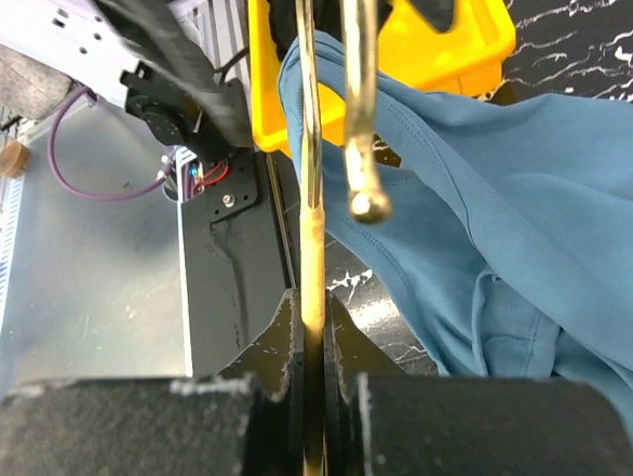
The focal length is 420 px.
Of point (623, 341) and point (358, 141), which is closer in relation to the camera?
point (358, 141)

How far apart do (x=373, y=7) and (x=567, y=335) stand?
0.26m

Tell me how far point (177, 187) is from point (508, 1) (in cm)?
42.2

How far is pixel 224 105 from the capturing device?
0.13m

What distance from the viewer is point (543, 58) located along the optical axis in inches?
14.86

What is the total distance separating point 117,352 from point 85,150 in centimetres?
35.4

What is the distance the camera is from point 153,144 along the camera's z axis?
1.943ft

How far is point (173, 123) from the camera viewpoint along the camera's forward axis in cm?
41.1

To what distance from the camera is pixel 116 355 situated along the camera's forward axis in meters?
0.48

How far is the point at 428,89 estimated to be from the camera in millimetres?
366

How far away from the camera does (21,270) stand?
63.4 centimetres

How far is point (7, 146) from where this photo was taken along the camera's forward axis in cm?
73.8

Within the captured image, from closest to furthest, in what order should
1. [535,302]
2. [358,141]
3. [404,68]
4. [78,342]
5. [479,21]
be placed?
[358,141] → [535,302] → [479,21] → [404,68] → [78,342]

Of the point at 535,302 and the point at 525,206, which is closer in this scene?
the point at 535,302

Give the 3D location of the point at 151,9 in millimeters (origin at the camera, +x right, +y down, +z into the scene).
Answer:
(-45, -63, 117)

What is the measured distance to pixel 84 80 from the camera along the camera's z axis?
15.29 inches

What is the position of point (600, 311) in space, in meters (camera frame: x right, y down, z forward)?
(0.178, 0.046, 0.260)

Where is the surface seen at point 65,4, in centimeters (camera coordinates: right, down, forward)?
(-21.5, -20.0, 36.4)

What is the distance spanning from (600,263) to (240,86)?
0.45 meters

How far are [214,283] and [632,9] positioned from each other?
46.0 centimetres

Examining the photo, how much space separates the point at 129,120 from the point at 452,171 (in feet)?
1.80

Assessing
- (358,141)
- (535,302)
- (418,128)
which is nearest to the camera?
(358,141)

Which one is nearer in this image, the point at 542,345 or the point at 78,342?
the point at 542,345
